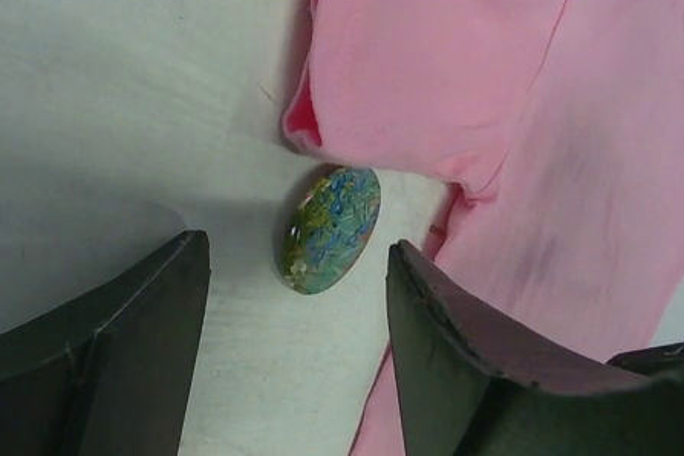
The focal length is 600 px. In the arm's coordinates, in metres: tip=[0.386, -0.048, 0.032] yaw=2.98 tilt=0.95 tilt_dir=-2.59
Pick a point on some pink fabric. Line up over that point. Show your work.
Pink fabric: pixel (524, 43)
Going straight down, the gripper lands at: (248, 229)
Offset right in the picture ≈ 0.136 m
Offset up in the picture ≈ 0.040 m
Picture right, in the arm's axes = (cos(yaw), sin(yaw)) = (cos(2.98), sin(2.98)) = (-0.987, 0.161)
Picture up, in the arm's axes = (-sin(yaw), cos(yaw)) = (-0.161, -0.987)
Move = offset right · picture right + offset up · picture up = 0.136 · (-0.987, 0.161) + 0.040 · (-0.161, -0.987) = (-0.141, -0.018) m
New position = tip + move = (0.386, -0.048) + (-0.141, -0.018) = (0.245, -0.066) m
Distance to move = √((-0.141)² + (-0.018)²) = 0.142 m
Lined up to begin with (within 0.02 m)? 0.142 ≥ 0.02, so no
